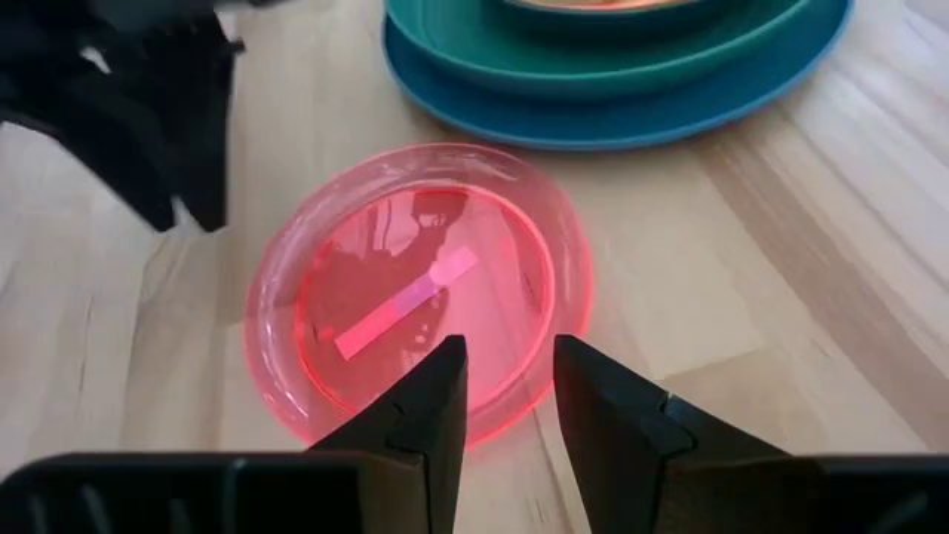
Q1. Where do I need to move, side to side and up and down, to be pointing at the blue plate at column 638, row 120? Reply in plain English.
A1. The horizontal and vertical correction to target the blue plate at column 638, row 120 is 0.068 m to the right and 0.042 m up.

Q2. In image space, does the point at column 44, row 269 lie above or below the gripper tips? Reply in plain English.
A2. The point at column 44, row 269 appears above the gripper tips in the photo.

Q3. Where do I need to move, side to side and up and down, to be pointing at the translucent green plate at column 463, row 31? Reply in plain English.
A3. The horizontal and vertical correction to target the translucent green plate at column 463, row 31 is 0.015 m to the left and 0.088 m up.

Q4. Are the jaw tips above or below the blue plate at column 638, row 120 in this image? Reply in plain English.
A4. In the image, the jaw tips are below the blue plate at column 638, row 120.

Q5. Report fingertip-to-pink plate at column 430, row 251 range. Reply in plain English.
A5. The straight-line distance between the gripper tips and the pink plate at column 430, row 251 is 0.129 m.

